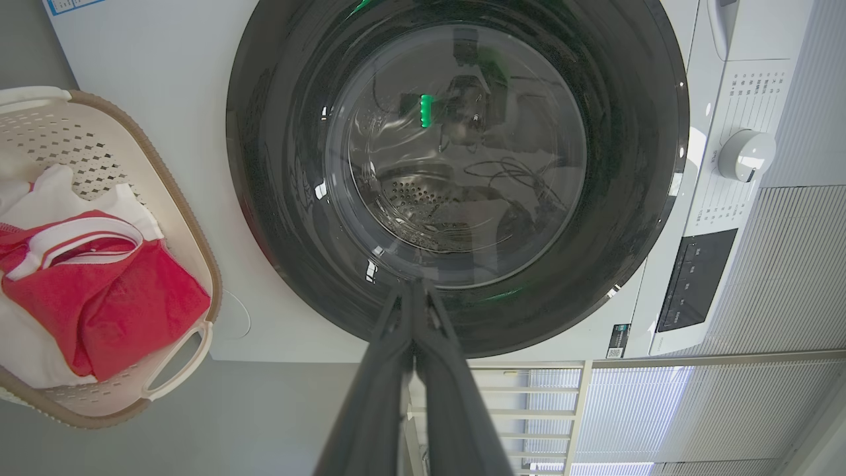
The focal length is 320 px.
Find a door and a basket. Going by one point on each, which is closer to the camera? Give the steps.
Door: at (285, 199), depth ≈ 34.7 cm
Basket: at (186, 199), depth ≈ 39.6 cm
Comparison: 34.7 < 39.6
Answer: door
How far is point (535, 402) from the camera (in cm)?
146.7
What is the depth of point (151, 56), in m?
0.327
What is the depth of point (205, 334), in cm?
37.7
